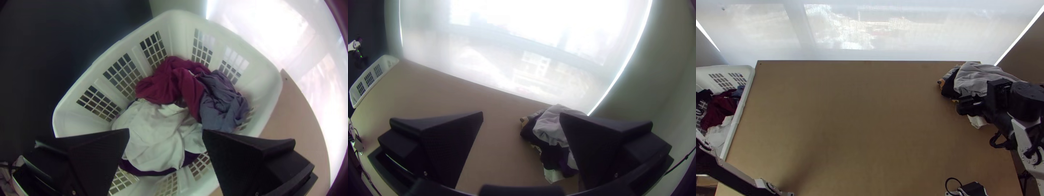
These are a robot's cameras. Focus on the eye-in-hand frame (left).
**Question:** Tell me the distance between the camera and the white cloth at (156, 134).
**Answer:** 362 millimetres.

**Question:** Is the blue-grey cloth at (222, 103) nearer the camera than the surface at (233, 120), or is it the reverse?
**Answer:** The surface at (233, 120).

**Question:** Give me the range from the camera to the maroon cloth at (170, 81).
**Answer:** 397 millimetres.

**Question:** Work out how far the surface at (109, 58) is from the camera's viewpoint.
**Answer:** 321 millimetres.

